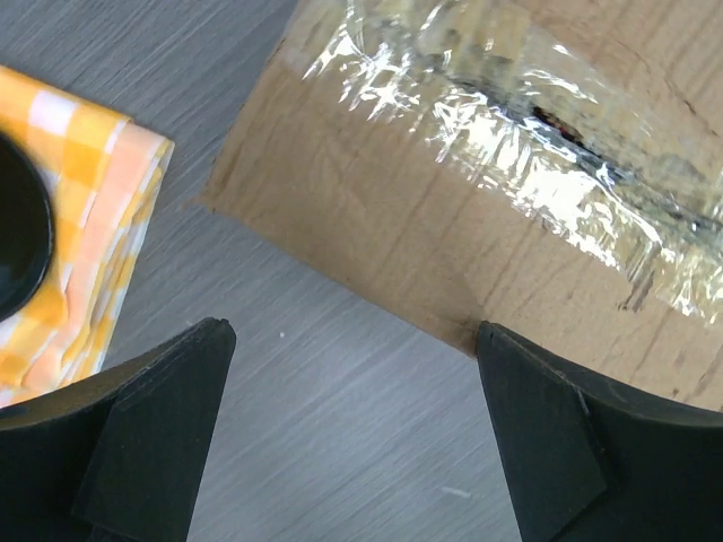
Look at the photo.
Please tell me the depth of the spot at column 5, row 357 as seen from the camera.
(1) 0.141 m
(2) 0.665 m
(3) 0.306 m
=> 3
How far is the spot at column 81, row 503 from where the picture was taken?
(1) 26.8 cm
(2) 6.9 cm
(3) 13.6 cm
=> 2
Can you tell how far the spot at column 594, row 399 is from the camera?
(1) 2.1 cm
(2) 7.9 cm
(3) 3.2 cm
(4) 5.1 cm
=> 2
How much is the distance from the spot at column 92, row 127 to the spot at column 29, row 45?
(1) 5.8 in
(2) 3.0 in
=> 2
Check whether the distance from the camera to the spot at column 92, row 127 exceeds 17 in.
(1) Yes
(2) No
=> 2
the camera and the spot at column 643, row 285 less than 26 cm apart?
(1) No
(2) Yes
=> 2
